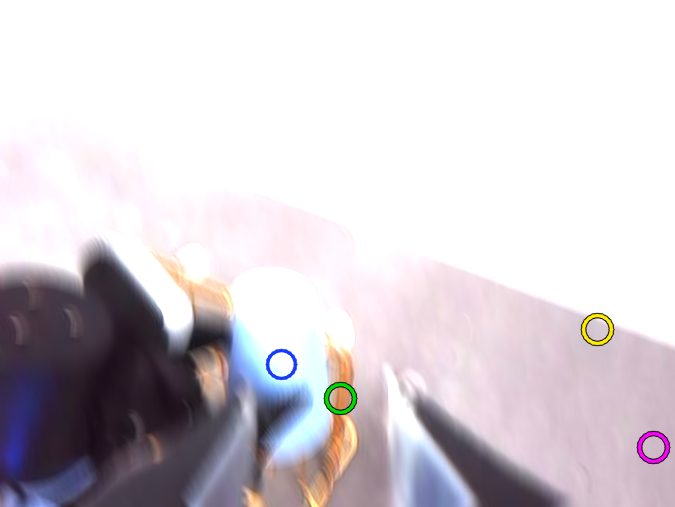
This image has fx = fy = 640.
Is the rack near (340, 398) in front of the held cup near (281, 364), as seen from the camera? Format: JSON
{"result": false}
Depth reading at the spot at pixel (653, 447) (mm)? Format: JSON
{"result_mm": 687}
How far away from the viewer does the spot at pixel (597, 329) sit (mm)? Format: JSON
{"result_mm": 833}
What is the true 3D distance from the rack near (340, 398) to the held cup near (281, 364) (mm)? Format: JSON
{"result_mm": 234}
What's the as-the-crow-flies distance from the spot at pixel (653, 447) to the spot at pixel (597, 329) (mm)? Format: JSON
{"result_mm": 184}
